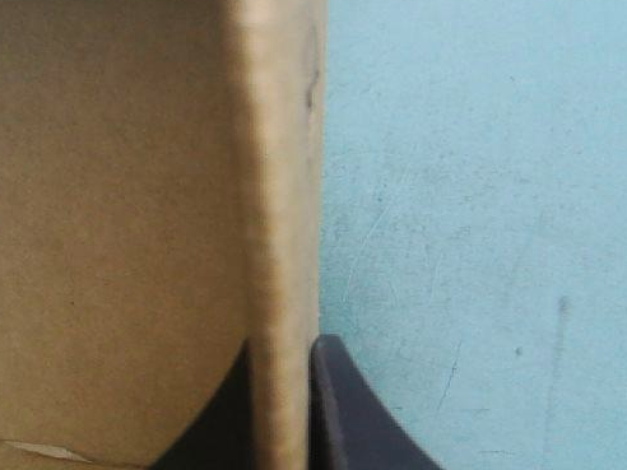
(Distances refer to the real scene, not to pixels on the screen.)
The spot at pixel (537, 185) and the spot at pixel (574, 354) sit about 10.0cm from each other.
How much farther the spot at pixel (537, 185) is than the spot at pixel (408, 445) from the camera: 30.3cm.
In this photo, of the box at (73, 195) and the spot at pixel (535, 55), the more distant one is the spot at pixel (535, 55).
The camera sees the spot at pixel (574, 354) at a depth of 36.0cm.
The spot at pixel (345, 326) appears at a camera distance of 36.5cm.
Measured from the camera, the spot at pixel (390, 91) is 40.6cm away.
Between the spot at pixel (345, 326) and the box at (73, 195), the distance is 20.7cm.
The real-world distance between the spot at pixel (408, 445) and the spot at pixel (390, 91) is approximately 34.5cm.
